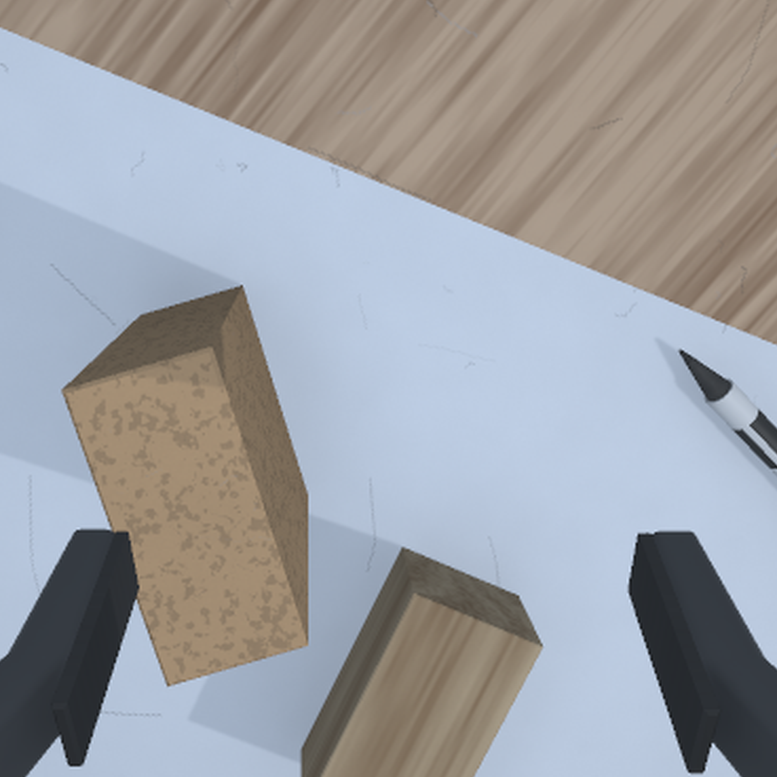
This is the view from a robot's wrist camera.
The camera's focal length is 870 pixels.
1. Is the fingertip distance to the box at (199, 484) shorter than 28 millimeters? Return JSON.
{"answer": false}
2. whats the distance gripper tips -> the block at (417, 706)
I need it in mm. Return JSON.
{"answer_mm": 127}
3. In the wrist view, how should the gripper be shifted to sit in line with the spot at (440, 733) in mm? Return JSON. Positive means right and up.
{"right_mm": 19, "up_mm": -121}
4. Report the distance the spot at (440, 733) lies ahead of the fingertips along the gripper's heading. I need it in mm. Return JSON.
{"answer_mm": 55}
